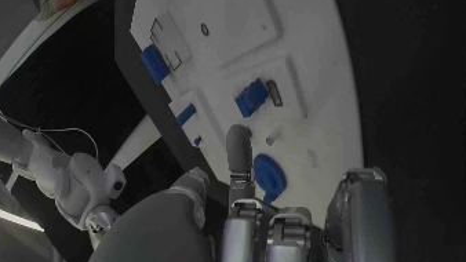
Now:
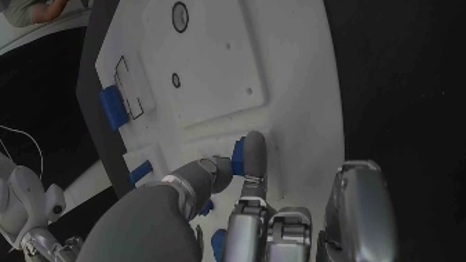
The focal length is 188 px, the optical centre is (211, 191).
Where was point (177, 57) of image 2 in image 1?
[202, 10]
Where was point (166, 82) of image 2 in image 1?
[196, 32]
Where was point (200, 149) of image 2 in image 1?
[234, 84]
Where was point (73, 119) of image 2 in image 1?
[116, 84]
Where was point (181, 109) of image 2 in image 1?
[213, 53]
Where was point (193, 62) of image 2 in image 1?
[216, 12]
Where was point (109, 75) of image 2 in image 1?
[146, 37]
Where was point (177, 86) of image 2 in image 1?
[206, 34]
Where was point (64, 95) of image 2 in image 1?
[103, 66]
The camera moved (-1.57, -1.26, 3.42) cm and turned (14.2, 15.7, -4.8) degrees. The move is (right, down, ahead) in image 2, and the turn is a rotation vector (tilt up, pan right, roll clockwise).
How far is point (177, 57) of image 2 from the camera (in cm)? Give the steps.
Match in image 1: (202, 10)
Lens distortion: too large to triangulate
Estimated depth ≈ 15.6 cm
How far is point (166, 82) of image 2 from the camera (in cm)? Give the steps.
Match in image 1: (196, 32)
Lens distortion: too large to triangulate
Estimated depth ≈ 18.2 cm
